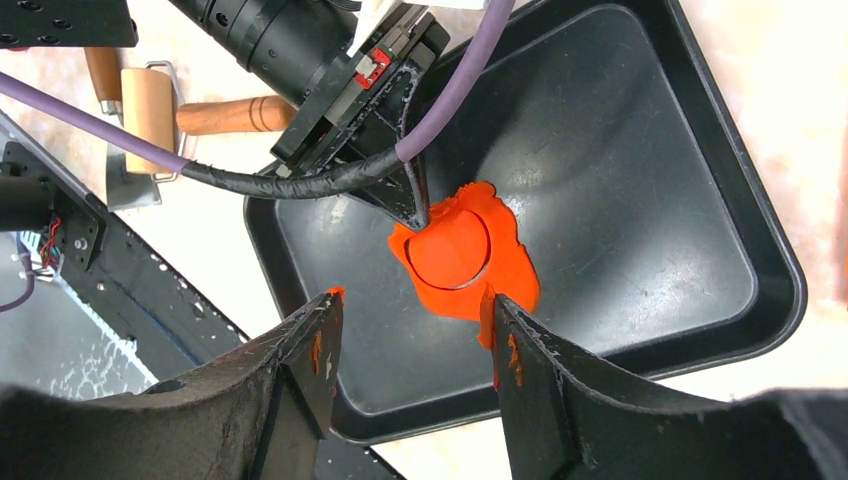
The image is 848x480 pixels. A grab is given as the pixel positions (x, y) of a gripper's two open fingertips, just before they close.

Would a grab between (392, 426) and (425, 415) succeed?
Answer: No

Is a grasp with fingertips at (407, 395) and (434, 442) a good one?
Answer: Yes

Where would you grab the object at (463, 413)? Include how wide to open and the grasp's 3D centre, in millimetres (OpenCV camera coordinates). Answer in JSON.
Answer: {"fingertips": [[409, 397], [419, 442]], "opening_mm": 37, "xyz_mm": [-8, 141, 343]}

